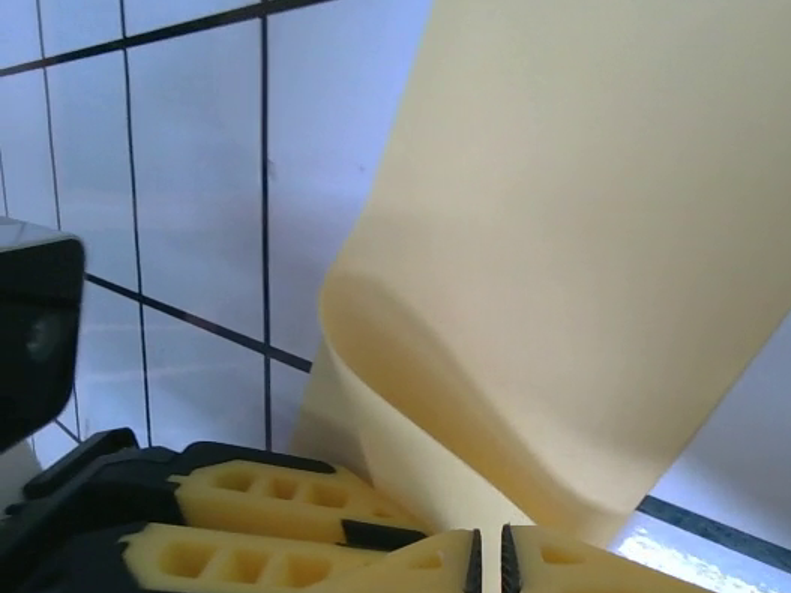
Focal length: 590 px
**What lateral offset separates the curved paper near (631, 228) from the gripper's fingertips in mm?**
right 25 mm

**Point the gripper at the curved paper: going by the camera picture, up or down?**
up

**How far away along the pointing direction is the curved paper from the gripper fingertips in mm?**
35 mm

